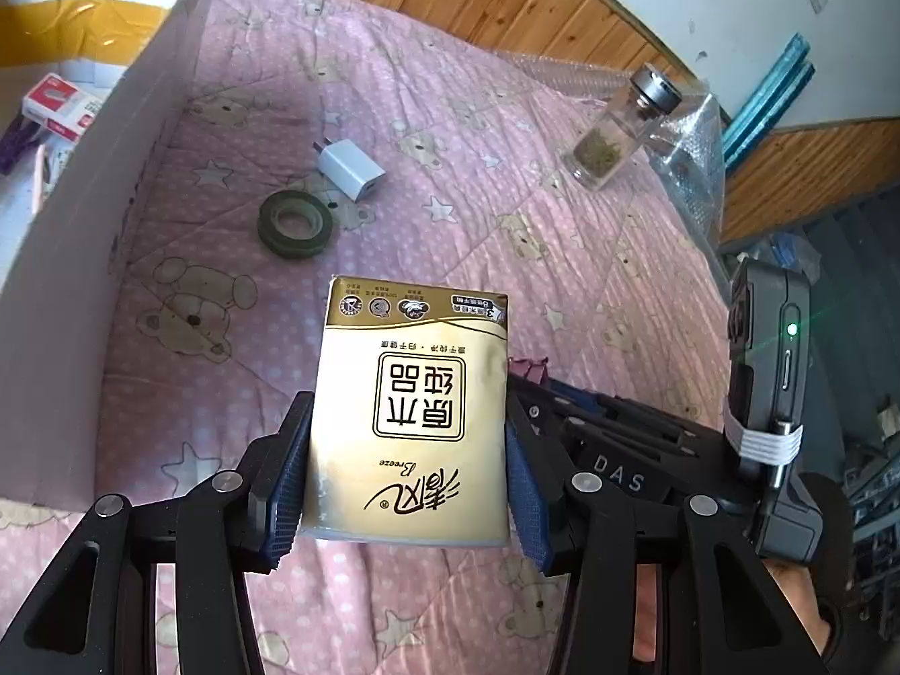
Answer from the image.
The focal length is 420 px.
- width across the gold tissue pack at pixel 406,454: 4.9cm
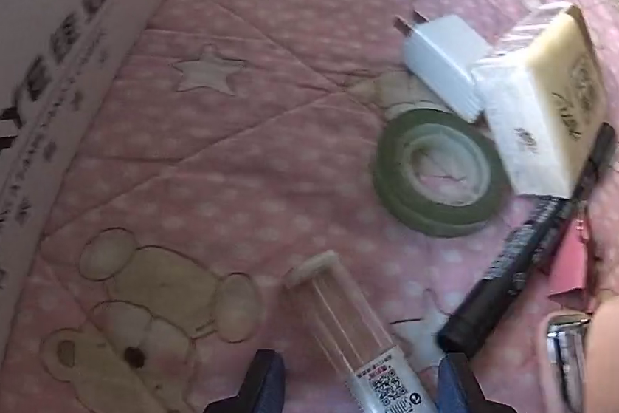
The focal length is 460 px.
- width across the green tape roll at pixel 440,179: 4.7cm
